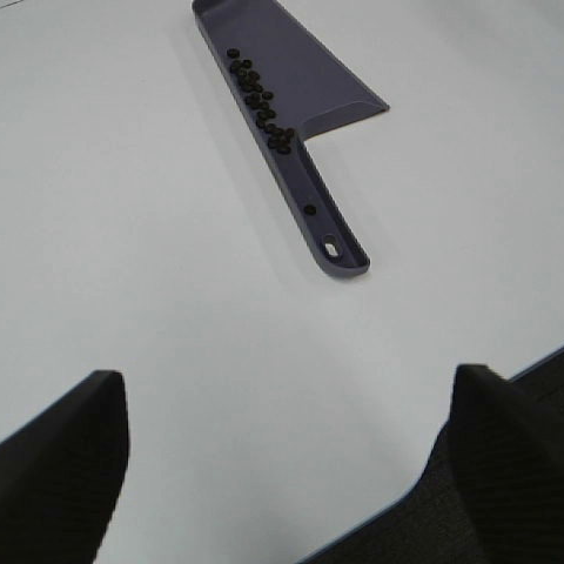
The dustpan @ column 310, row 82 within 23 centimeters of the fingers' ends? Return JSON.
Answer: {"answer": false}
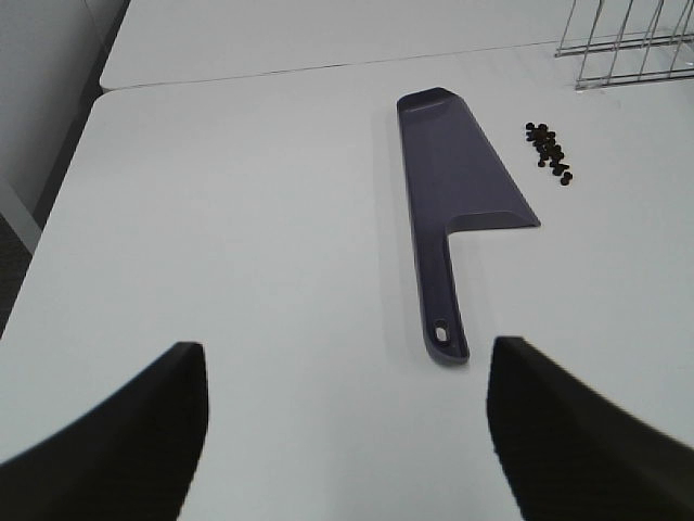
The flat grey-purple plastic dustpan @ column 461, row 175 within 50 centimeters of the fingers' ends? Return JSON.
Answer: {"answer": true}
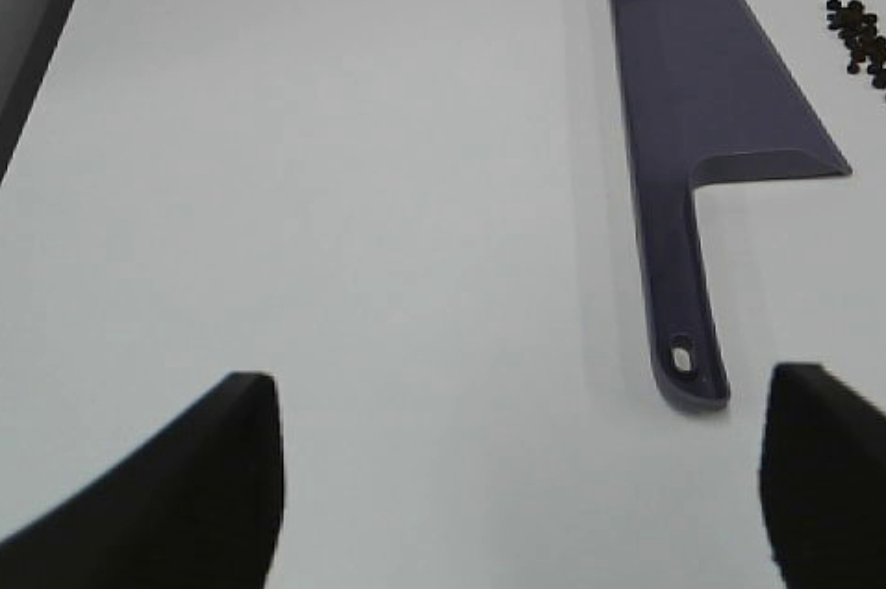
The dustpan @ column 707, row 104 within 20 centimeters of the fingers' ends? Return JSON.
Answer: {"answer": false}
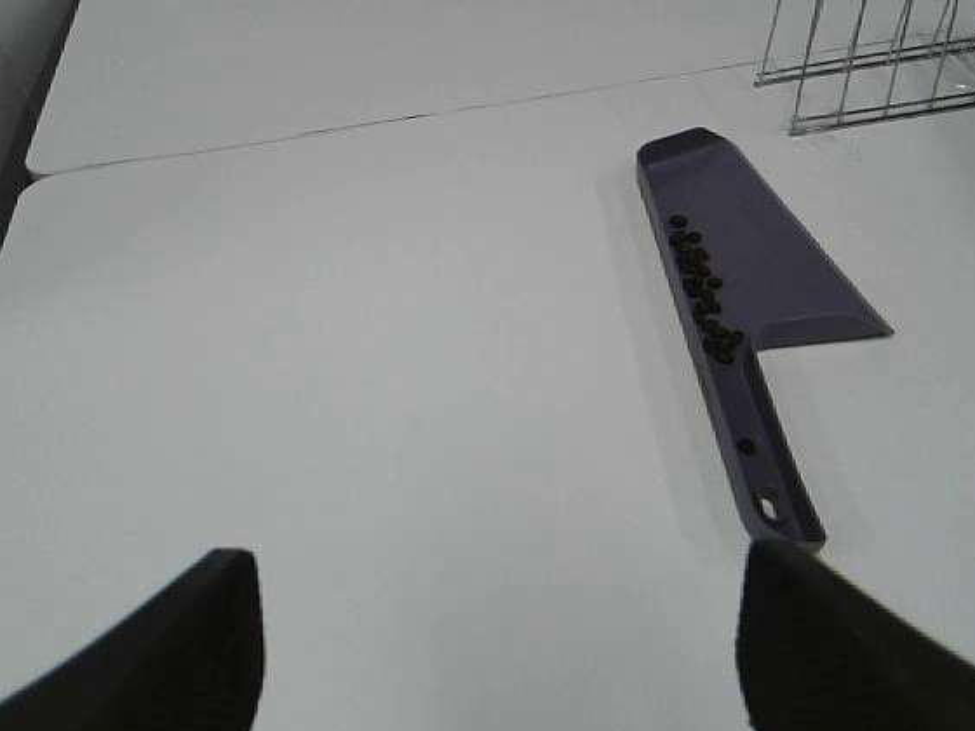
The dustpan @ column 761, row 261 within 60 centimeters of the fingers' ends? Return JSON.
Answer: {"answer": true}
